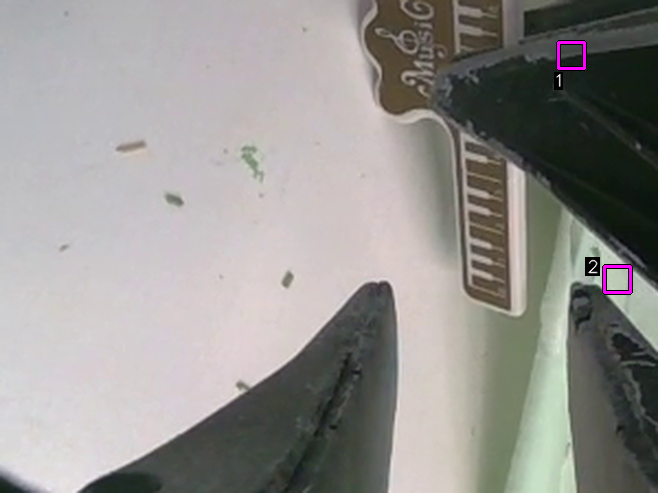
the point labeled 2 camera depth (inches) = 13
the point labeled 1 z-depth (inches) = 8
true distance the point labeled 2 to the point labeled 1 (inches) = 6
